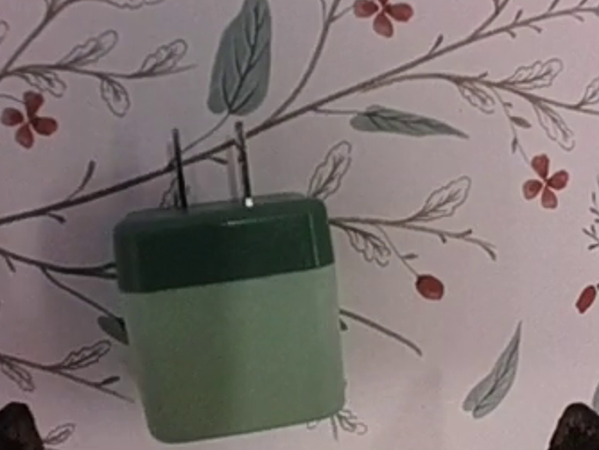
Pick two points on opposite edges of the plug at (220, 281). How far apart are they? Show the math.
Actual span ≈ 3.9 cm
Opposite edges: (122, 296), (334, 265)
Apparent span = √((334 - 122)² + (296 - 265)²) = 214 px
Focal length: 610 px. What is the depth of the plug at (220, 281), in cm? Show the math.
Distance = focal length × actual span / apparent span = 610 × 3.9 / 214 = 11.1 cm
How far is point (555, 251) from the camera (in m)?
0.151
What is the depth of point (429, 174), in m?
0.145
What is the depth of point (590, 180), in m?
0.155
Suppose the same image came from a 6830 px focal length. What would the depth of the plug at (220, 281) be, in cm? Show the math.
Distance = focal length × actual span / apparent span = 6830 × 3.9 / 214 = 124.5 cm
